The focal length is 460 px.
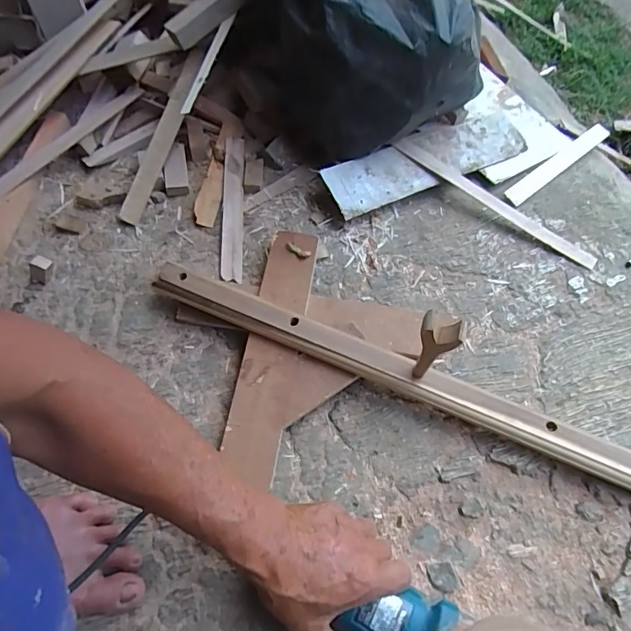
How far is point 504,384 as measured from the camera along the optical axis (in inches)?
21.54

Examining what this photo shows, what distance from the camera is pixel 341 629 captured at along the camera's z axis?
38.5 centimetres

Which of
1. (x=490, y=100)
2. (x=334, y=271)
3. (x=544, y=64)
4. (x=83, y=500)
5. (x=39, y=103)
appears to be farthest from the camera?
(x=544, y=64)

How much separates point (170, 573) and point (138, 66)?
2.265ft

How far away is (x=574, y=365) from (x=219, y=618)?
0.482 m

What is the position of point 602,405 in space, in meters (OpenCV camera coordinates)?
(0.333, 0.105, 0.531)

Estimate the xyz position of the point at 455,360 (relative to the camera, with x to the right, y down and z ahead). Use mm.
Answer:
(171, 55, 560)

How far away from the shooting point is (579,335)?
0.579 metres

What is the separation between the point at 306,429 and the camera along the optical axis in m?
0.528

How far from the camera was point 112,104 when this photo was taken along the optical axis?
728mm

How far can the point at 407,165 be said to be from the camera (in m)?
0.669

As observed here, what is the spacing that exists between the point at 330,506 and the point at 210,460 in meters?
0.138

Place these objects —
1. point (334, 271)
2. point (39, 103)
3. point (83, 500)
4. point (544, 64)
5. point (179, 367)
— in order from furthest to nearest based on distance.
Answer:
point (544, 64) > point (39, 103) > point (334, 271) > point (179, 367) > point (83, 500)

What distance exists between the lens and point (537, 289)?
61.2cm

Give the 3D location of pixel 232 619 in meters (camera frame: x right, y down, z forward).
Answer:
(-0.078, 0.286, 0.430)

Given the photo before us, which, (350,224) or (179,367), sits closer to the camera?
(179,367)

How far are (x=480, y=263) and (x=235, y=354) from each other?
0.356 metres

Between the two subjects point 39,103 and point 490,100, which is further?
point 490,100

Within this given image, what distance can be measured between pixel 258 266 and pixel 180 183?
0.580 feet

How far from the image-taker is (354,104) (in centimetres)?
58.8

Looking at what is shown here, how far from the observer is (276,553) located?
35.9 centimetres

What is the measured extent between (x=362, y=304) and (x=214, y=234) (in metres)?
0.231

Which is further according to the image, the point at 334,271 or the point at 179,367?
the point at 334,271
